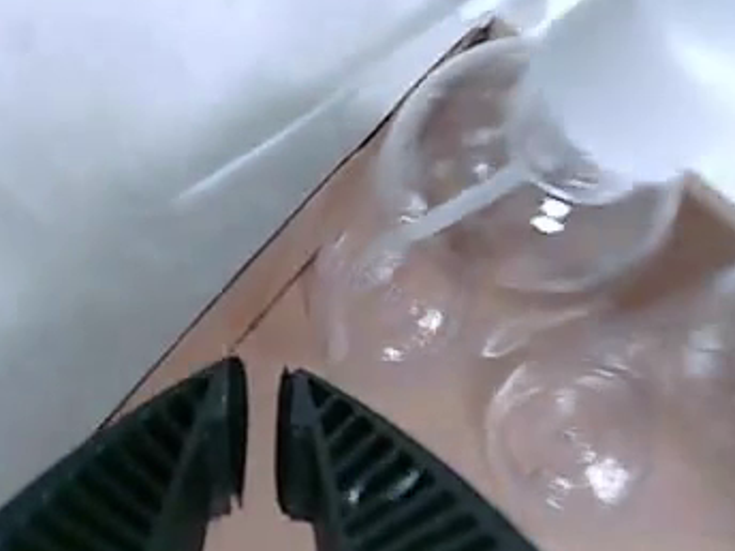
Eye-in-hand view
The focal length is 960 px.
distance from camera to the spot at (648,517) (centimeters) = 22
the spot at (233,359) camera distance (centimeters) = 14
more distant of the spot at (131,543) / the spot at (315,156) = spot at (315,156)
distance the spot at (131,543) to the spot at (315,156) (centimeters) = 15
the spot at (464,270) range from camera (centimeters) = 23
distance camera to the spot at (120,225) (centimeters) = 22
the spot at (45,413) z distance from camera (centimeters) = 21
